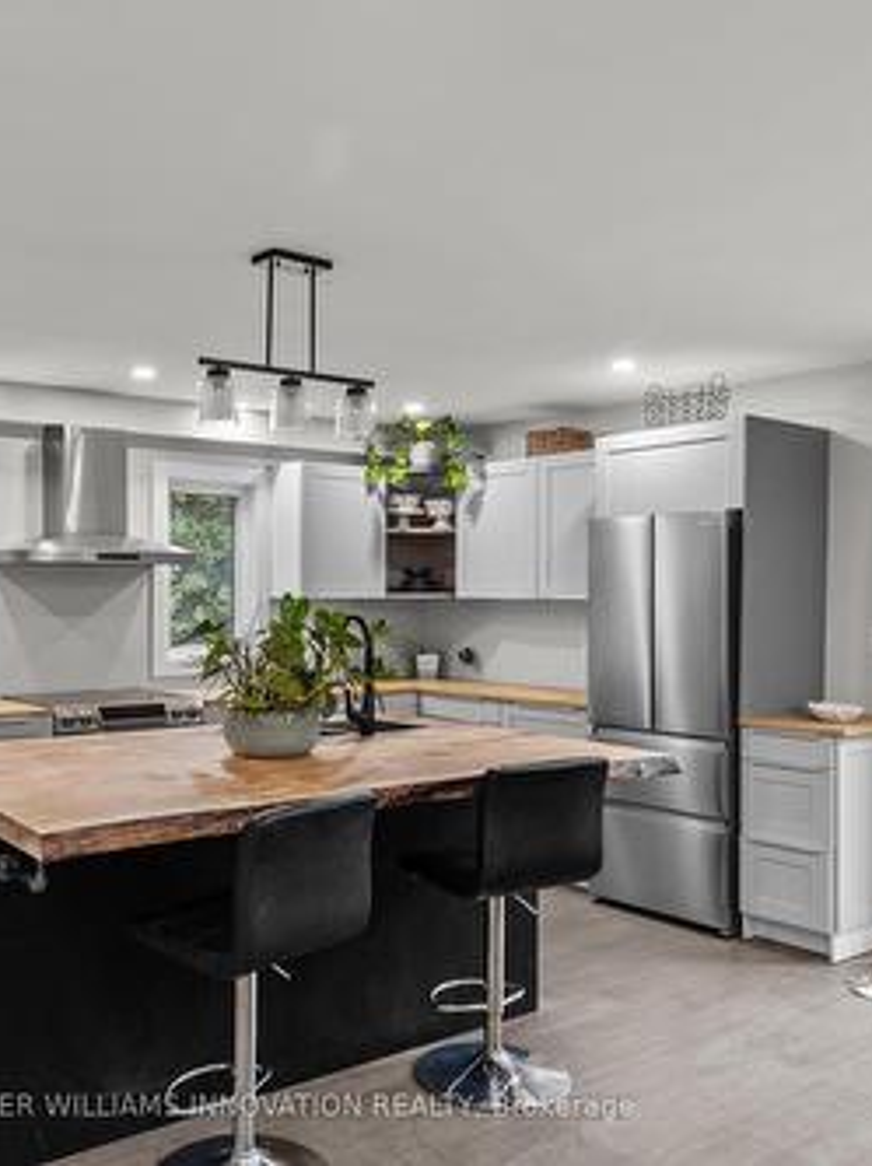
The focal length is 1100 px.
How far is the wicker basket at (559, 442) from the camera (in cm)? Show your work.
Opposite edges: (524, 442), (594, 438)
Actual span ≈ 39.2 cm
Apparent span = √((594 - 524)² + (442 - 438)²) = 70 px
Depth = focal length × actual span / apparent span = 1100 × 39.2 / 70 = 616.0 cm
